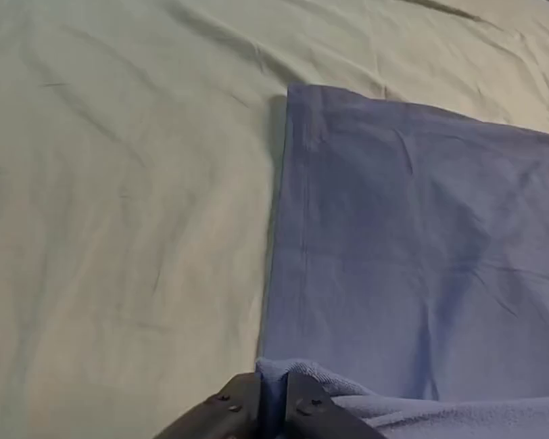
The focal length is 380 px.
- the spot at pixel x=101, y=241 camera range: 22.9 cm
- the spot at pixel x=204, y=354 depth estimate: 19.1 cm
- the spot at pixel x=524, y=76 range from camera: 39.1 cm
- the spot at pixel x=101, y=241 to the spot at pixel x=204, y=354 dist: 10.0 cm
